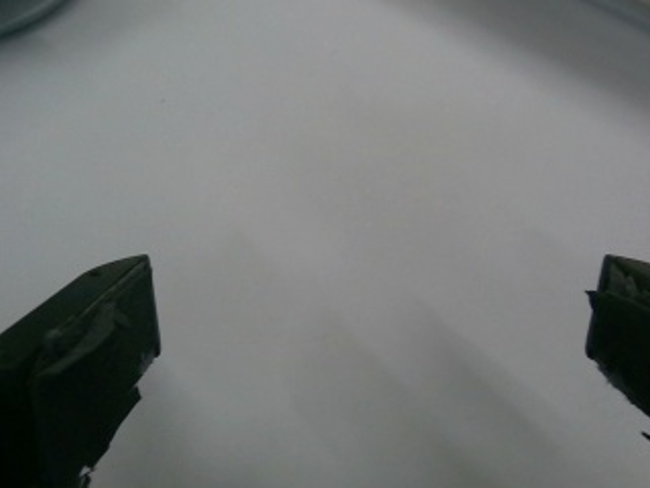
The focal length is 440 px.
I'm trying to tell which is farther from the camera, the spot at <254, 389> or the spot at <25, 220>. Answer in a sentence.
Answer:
The spot at <25, 220> is further away.
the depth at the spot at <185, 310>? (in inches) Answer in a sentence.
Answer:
It's about 5.7 inches away.
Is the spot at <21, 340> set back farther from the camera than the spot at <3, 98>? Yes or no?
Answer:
no
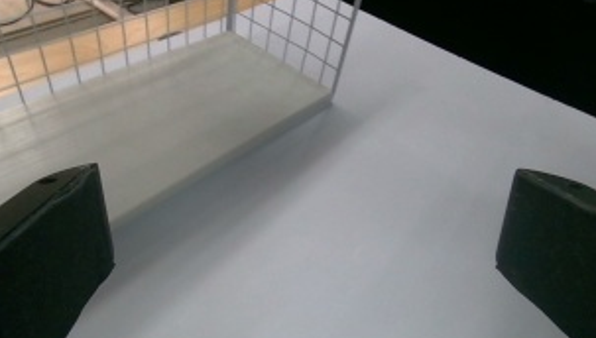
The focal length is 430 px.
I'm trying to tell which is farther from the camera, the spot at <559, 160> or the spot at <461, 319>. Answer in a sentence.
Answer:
The spot at <559, 160> is further away.
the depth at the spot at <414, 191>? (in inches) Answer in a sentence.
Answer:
It's about 14.9 inches away.
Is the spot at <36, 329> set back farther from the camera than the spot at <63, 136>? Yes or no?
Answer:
no
